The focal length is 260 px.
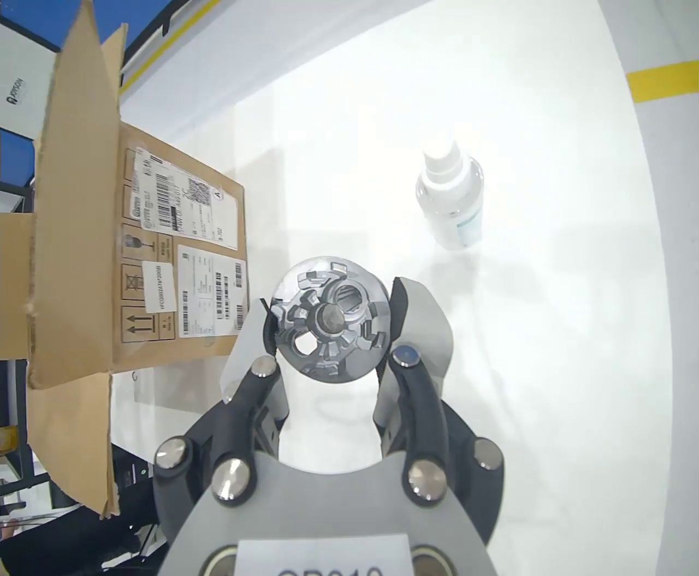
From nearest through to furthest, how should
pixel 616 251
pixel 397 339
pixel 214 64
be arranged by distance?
pixel 397 339 < pixel 616 251 < pixel 214 64

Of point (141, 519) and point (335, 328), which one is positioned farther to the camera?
point (141, 519)

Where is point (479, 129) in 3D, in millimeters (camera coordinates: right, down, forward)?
(130, -148, 236)

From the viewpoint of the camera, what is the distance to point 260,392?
7.8 centimetres

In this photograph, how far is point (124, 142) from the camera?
0.780 ft

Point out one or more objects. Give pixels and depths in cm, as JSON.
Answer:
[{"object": "white spray bottle", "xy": [451, 203], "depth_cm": 15.4}, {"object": "box", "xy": [180, 240], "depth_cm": 28.0}]

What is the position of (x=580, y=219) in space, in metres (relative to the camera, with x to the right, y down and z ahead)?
(0.192, -0.056, 0.199)

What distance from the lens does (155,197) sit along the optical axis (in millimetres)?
261

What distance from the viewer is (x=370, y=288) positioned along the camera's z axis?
0.113 m

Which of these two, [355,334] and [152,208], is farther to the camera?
[152,208]

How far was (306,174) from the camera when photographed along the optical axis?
325 millimetres

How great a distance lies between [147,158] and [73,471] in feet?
1.010

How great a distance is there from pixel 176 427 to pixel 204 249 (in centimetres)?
30.6

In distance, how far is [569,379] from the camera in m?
0.198

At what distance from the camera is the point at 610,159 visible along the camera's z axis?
0.189 meters

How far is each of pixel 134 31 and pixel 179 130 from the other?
1121 mm

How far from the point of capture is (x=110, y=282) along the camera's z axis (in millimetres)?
221

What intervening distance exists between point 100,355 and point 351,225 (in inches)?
10.03
